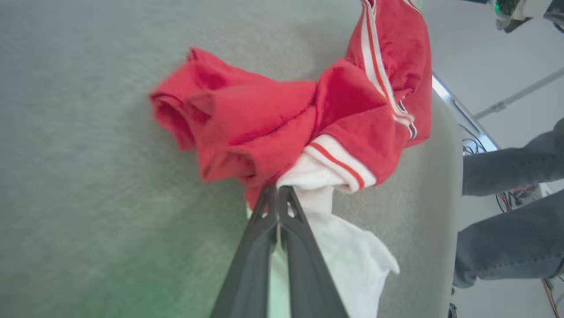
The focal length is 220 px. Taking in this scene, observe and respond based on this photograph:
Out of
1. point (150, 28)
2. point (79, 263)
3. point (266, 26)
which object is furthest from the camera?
point (266, 26)

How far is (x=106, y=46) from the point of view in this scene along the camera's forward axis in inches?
6.47

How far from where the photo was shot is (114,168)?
129 mm

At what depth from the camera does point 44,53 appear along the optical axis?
14.3 cm

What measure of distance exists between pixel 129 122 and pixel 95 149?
0.087 ft

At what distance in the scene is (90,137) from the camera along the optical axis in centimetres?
13.1

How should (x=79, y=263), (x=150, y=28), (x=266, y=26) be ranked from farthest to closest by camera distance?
(x=266, y=26), (x=150, y=28), (x=79, y=263)

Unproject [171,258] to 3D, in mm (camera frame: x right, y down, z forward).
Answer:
(-63, 60, 121)

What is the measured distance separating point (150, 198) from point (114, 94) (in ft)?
0.268

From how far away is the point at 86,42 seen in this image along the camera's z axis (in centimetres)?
15.9

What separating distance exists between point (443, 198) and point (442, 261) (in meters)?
0.085

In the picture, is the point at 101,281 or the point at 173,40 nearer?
the point at 101,281

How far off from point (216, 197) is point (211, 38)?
16.3 centimetres

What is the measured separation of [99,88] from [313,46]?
0.241 metres

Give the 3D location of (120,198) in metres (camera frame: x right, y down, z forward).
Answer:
(-0.094, 0.026, 0.124)

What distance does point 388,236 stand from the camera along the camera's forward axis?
8.08 inches

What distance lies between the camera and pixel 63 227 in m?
0.107

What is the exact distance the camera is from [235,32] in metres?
0.235

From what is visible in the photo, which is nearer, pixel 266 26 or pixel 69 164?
pixel 69 164

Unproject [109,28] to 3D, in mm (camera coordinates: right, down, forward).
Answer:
(-145, -105, 173)

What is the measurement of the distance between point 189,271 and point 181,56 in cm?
17.0

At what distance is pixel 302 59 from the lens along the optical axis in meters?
0.261

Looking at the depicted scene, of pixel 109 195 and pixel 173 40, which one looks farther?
pixel 173 40
